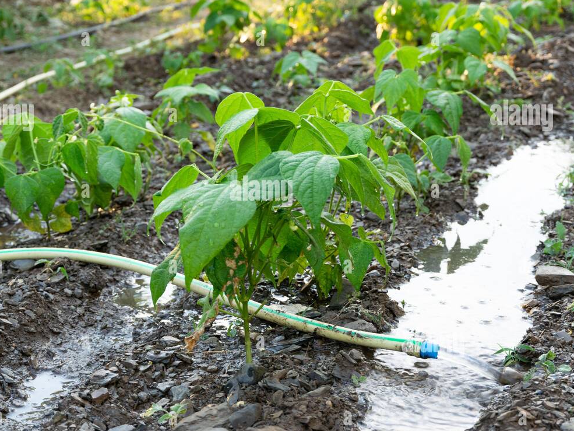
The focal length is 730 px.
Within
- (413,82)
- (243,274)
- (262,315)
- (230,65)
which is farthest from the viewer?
(230,65)

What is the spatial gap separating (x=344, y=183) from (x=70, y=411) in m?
1.08

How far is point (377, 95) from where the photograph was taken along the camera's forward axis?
11.0 feet

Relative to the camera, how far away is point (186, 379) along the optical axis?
239cm

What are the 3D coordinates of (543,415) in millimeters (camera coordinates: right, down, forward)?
(704, 548, 2014)

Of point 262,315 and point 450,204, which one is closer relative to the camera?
point 262,315

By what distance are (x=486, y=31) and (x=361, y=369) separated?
269cm

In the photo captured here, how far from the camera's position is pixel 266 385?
223cm

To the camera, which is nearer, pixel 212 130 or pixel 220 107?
pixel 220 107

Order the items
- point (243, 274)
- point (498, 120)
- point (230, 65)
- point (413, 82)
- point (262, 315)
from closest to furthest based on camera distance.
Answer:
point (243, 274), point (262, 315), point (413, 82), point (498, 120), point (230, 65)

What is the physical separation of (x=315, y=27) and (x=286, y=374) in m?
5.42

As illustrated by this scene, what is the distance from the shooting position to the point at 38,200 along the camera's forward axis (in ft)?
10.4

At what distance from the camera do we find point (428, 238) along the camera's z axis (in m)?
3.53

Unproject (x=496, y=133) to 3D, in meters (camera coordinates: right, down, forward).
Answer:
(1.38, -0.54, 4.85)

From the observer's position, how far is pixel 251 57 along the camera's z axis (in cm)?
654

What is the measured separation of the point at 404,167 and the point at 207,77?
9.96ft

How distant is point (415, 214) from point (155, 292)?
1907mm

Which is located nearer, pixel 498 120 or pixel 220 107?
pixel 220 107

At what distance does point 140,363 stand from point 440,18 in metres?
3.29

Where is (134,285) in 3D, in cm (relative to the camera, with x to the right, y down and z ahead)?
(-67, 31, 320)

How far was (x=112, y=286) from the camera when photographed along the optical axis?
10.4 ft

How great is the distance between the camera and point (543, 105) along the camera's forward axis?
510 centimetres

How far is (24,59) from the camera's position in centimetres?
674
